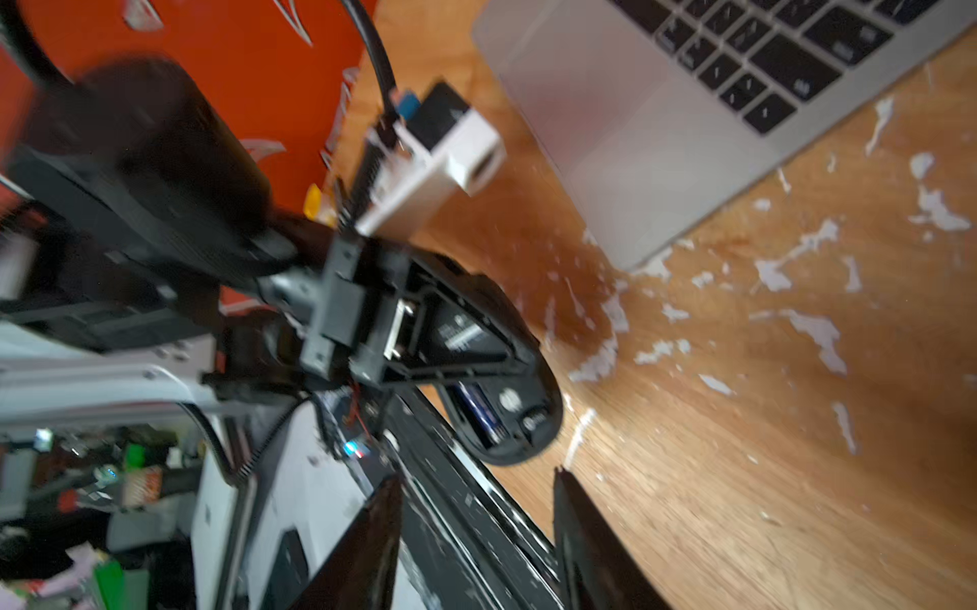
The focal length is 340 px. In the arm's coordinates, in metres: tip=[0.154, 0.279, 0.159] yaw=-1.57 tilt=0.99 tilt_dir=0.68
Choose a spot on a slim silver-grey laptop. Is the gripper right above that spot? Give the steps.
Slim silver-grey laptop: pixel (669, 98)
Spot straight below the gripper: (656, 440)
Error right in the image ≈ 0.033 m
Error up in the image ≈ 0.188 m
Image right, in the arm's axes = (cos(yaw), sin(yaw)) = (cos(-1.57), sin(-1.57)) = (0.001, -1.000)
Image up, in the arm's axes = (-sin(yaw), cos(yaw)) = (1.000, 0.001)
Move = error right * image right + error up * image up = 0.033 * (0.001, -1.000) + 0.188 * (1.000, 0.001) = (0.188, -0.033) m
New position = tip + move = (0.154, 0.279) + (0.188, -0.033) = (0.342, 0.246) m
Distance to move = sqrt(0.188^2 + (-0.033)^2) = 0.191 m
Lined up (within 0.02 m)? 0.191 >= 0.02, so no
